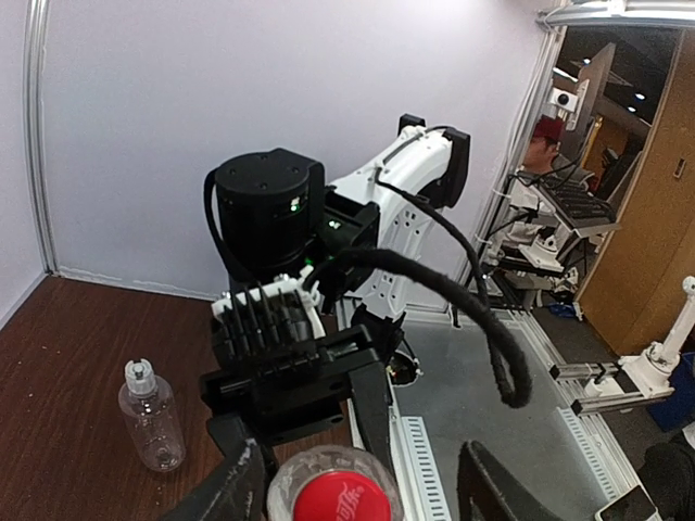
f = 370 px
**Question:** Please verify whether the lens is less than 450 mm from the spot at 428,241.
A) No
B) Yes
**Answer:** A

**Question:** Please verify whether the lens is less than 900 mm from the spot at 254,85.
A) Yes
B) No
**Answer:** A

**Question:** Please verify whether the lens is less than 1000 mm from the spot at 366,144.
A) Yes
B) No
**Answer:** A

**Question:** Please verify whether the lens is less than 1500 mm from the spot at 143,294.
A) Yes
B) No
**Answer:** A

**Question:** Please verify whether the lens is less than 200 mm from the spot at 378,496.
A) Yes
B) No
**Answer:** A

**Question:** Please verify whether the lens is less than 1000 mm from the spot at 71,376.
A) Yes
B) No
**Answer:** A

